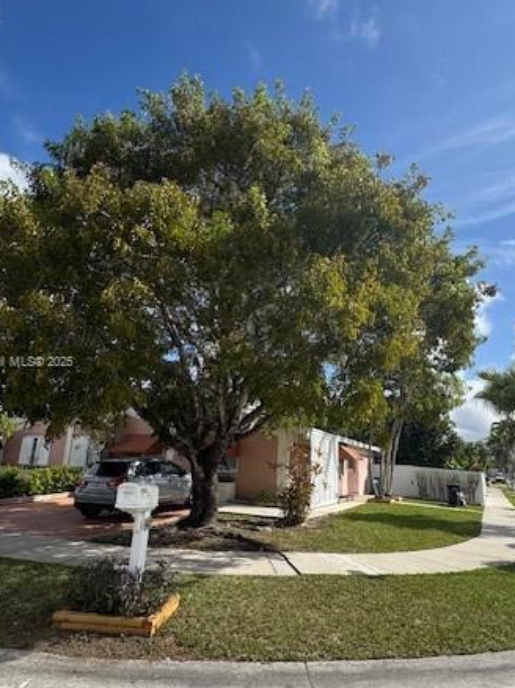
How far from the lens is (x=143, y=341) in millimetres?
8246

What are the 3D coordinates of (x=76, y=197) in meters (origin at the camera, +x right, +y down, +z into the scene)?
(-2.44, -1.97, 7.92)

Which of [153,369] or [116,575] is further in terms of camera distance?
[153,369]

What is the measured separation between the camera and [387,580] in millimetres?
8658

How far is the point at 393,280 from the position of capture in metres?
10.8

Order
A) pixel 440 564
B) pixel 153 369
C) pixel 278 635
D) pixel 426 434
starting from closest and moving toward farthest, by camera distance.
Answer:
1. pixel 278 635
2. pixel 153 369
3. pixel 440 564
4. pixel 426 434

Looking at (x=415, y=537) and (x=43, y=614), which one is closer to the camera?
(x=43, y=614)

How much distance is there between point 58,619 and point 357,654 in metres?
2.91

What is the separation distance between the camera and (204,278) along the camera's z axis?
344 inches

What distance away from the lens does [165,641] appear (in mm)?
5412

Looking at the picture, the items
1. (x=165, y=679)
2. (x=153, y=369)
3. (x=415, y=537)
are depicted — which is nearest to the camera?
(x=165, y=679)

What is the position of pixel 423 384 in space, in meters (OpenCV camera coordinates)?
(7.14, 1.72, 24.74)

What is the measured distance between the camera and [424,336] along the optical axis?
2077 centimetres

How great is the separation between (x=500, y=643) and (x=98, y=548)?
709 centimetres

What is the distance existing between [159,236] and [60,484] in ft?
50.8

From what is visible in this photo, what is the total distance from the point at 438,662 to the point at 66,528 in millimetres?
9878

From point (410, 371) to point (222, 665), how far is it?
18.5 metres

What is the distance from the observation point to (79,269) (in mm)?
8292

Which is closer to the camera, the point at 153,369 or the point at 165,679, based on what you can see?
the point at 165,679

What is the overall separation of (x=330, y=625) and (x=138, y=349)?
4335 mm

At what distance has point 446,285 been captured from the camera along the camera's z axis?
19454 mm

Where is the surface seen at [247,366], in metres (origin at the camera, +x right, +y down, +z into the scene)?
(-0.15, 0.35, 9.00)

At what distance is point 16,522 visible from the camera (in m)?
13.7
